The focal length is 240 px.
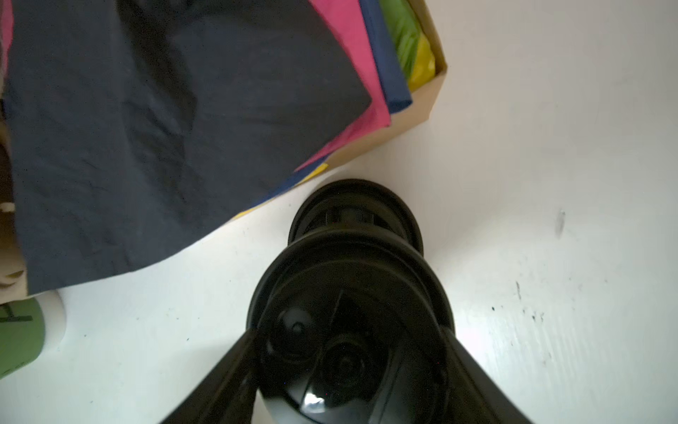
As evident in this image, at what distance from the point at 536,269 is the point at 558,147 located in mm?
68

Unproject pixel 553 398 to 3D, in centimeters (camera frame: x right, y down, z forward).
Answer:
(12.3, 10.8, 14.1)

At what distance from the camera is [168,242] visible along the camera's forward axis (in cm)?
11.1

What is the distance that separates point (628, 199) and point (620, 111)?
0.046m

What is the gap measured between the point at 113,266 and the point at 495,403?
0.164 m

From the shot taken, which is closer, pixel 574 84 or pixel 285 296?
pixel 285 296

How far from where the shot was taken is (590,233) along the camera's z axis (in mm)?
135

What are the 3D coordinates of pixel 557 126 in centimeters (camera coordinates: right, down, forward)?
(12.1, -4.3, 13.6)

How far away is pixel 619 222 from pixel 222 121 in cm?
21.3

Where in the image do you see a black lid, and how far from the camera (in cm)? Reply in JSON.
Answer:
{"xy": [344, 279], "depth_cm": 8.3}

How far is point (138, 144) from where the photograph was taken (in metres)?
0.098

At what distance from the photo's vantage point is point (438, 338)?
8.0 cm

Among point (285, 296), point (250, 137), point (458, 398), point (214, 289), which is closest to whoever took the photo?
point (458, 398)

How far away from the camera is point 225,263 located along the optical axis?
18.0 centimetres

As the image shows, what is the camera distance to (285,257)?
0.316ft

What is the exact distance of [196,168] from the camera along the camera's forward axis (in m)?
0.106

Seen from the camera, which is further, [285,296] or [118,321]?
[118,321]

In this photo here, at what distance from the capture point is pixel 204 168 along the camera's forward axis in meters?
0.107
